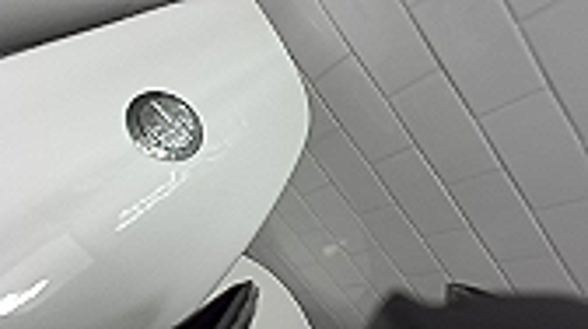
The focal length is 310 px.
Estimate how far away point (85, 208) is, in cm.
18.4
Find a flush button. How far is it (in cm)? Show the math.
Pixel: (162, 124)
Opposite edges: (127, 126), (201, 126)
Size in the image = 201 - 127 = 74 px
Real size ≈ 5.4 cm
Depth = focal length * real size / size in the image = 310 * 5.4 / 74 = 22.6 cm
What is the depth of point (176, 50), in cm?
26.9
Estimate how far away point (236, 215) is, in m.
0.252
